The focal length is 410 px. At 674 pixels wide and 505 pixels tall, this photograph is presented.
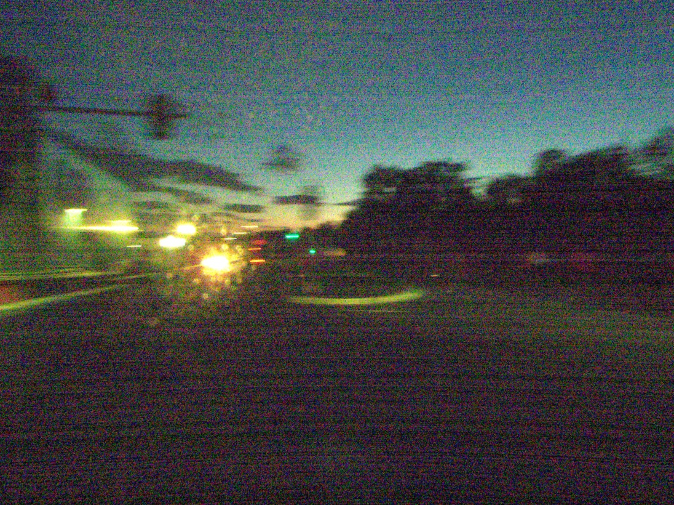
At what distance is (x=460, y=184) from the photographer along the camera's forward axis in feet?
144

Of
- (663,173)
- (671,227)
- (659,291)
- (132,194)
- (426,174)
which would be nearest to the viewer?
(659,291)

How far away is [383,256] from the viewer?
5303 cm

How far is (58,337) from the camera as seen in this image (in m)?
8.08

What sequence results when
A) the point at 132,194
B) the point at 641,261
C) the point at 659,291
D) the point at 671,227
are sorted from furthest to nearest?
1. the point at 132,194
2. the point at 671,227
3. the point at 641,261
4. the point at 659,291

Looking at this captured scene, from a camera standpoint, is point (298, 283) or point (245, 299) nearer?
point (245, 299)

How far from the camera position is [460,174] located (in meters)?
44.5

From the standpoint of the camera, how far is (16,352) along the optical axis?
680 centimetres

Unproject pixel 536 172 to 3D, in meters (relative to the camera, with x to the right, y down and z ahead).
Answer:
(29.90, -11.53, 60.37)

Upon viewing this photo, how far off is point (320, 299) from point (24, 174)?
121ft

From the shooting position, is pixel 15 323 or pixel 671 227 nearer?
pixel 15 323

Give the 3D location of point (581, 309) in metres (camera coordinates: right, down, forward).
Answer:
(6.80, 1.52, 11.11)

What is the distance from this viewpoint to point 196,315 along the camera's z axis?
1038 cm

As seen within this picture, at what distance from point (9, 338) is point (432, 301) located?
32.3ft

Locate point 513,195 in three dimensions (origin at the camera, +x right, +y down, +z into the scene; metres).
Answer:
(26.35, -8.26, 60.41)

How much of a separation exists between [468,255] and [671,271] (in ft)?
49.7

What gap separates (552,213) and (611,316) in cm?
5083

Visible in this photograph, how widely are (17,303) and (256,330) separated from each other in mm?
9632

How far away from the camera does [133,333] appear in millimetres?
8254

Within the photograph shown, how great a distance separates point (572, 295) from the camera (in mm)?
15731

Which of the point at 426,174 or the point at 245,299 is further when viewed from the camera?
the point at 426,174

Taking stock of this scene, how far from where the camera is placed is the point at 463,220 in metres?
40.9

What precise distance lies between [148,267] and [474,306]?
3860 cm
